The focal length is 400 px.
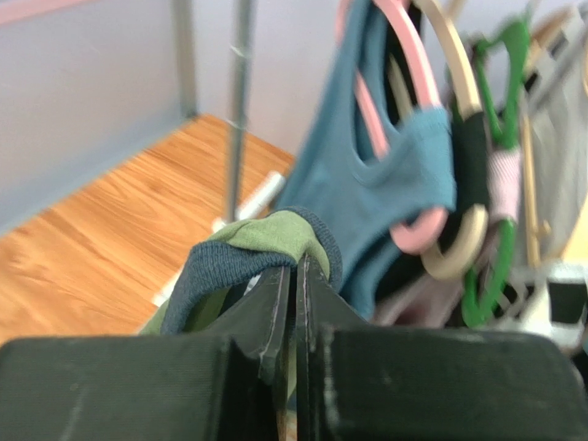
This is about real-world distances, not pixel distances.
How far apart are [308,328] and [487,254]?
0.724 feet

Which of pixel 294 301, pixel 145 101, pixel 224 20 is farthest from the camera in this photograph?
pixel 145 101

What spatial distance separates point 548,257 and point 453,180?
8.6cm

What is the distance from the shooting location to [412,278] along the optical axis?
1.174ft

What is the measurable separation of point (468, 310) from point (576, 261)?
0.072 metres

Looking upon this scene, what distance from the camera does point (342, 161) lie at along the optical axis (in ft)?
1.475

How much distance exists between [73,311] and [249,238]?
0.573 m

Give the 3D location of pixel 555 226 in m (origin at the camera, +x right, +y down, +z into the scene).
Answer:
(0.180, 0.004, 0.272)

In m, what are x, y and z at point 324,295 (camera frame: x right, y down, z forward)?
(0.008, 0.019, 0.101)

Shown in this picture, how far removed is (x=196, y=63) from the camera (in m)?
0.922

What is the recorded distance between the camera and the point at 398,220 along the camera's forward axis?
297 millimetres

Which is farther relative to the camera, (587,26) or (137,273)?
(137,273)

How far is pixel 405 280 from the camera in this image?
36.5cm

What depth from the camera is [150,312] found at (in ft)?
1.993

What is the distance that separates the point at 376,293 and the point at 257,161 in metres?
0.568

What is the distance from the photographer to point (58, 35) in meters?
0.654

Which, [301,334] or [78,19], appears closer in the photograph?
[301,334]

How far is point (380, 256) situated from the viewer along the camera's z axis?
0.351m

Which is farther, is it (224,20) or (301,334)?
(224,20)

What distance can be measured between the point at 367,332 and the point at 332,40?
758 mm

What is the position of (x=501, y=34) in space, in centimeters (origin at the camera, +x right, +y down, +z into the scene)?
(19.0, -17.0, 35.9)

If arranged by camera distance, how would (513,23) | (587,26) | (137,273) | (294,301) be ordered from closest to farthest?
1. (294,301)
2. (587,26)
3. (513,23)
4. (137,273)

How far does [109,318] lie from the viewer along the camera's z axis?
0.593 meters
